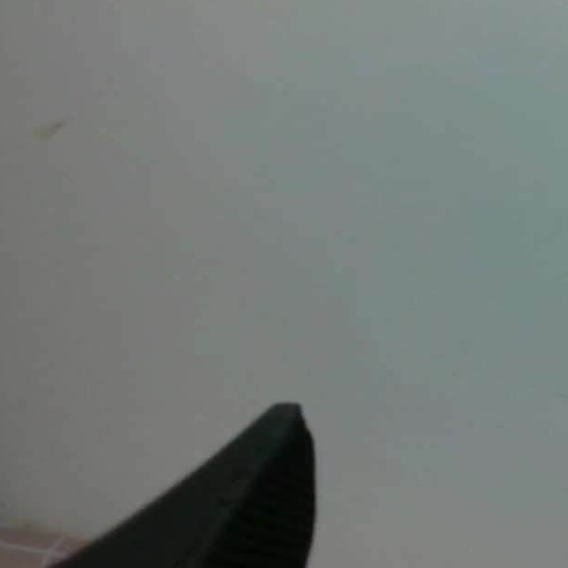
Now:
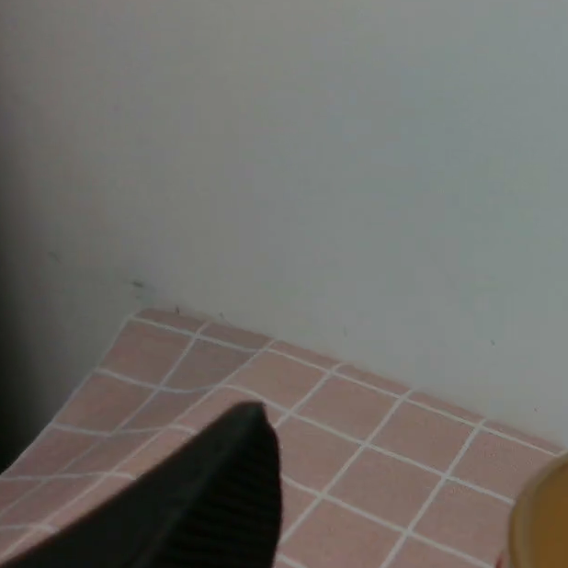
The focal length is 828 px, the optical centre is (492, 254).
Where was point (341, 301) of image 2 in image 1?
hidden
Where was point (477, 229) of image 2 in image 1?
hidden
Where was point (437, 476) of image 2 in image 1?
out of view
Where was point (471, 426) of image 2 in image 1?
out of view
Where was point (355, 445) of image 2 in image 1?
out of view
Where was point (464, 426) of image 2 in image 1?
out of view
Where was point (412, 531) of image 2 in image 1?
out of view
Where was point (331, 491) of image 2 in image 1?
out of view
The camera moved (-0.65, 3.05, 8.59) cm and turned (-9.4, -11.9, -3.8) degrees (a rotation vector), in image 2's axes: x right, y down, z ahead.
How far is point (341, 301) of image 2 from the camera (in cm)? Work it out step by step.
Same point in image 1: hidden, so can't triangulate
Estimated depth ~ 45.2 cm
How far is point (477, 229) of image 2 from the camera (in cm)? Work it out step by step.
Same point in image 1: hidden, so can't triangulate
Estimated depth ~ 39.2 cm
